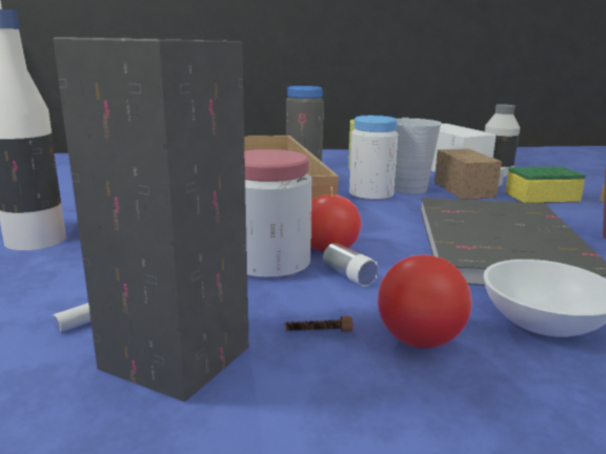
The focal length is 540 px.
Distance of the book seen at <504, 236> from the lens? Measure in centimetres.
approximately 56.6 centimeters
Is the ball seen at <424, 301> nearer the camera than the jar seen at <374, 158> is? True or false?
true
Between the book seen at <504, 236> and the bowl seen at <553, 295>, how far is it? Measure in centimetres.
approximately 12.4 centimeters
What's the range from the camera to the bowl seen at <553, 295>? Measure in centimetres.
approximately 45.2 centimeters
